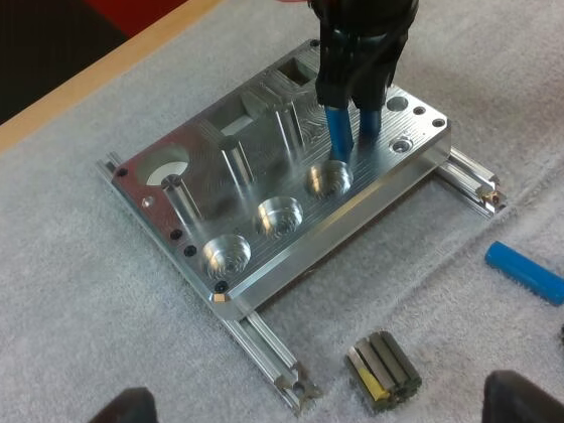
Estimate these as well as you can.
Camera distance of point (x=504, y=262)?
About 45.3 centimeters.
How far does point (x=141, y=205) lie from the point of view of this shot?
50.2 centimeters or so.
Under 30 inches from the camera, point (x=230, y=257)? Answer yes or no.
Yes
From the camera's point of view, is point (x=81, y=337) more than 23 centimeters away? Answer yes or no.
Yes
